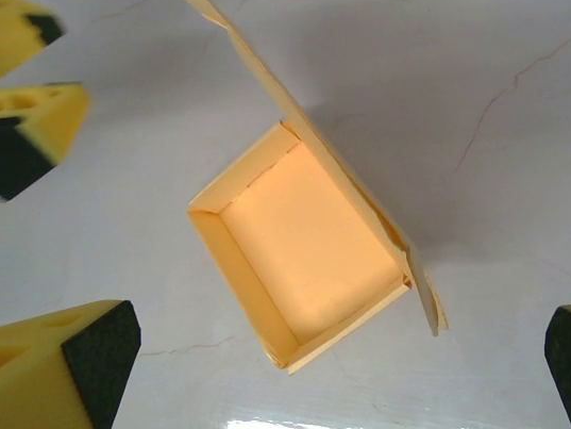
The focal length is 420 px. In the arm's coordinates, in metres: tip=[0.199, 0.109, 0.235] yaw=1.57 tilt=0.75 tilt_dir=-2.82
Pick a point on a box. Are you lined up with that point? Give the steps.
Box: pixel (313, 259)
Going straight down, the gripper lands at: (428, 289)
Offset right in the picture ≈ -0.088 m
Offset up in the picture ≈ 0.022 m
Picture right, in the arm's axes = (cos(yaw), sin(yaw)) = (cos(1.57), sin(1.57)) = (0.001, 1.000)
Picture up, in the arm's axes = (-sin(yaw), cos(yaw)) = (-1.000, 0.001)
Move = offset right * picture right + offset up * picture up = -0.088 * (0.001, 1.000) + 0.022 * (-1.000, 0.001) = (-0.022, -0.088) m
New position = tip + move = (0.199, 0.109) + (-0.022, -0.088) = (0.177, 0.021) m
Length of the move = sqrt((-0.022)^2 + (-0.088)^2) = 0.091 m
Lined up (within 0.02 m)? 0.091 >= 0.02, so no
